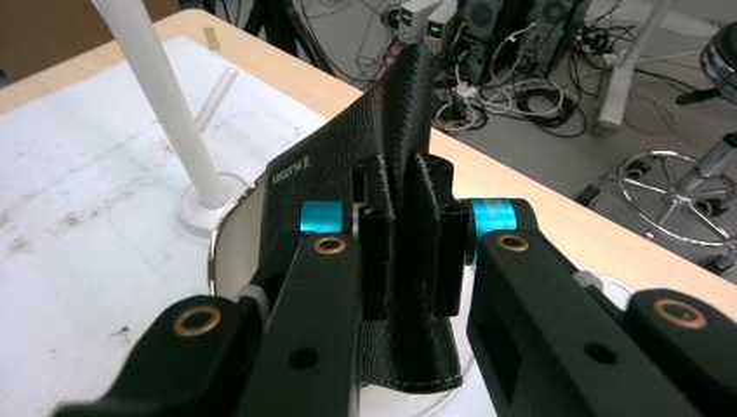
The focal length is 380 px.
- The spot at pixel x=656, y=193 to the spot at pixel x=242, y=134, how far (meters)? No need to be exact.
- Just about 1.22 m.
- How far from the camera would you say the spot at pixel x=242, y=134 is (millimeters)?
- I'd estimate 369 mm.
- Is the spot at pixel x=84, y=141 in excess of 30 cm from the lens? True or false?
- true
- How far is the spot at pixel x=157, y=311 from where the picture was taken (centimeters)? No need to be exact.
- I'd say 26 cm.
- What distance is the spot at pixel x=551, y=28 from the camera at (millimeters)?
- Looks like 1325 mm.
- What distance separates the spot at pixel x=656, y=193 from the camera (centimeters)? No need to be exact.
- I'd estimate 110 cm.
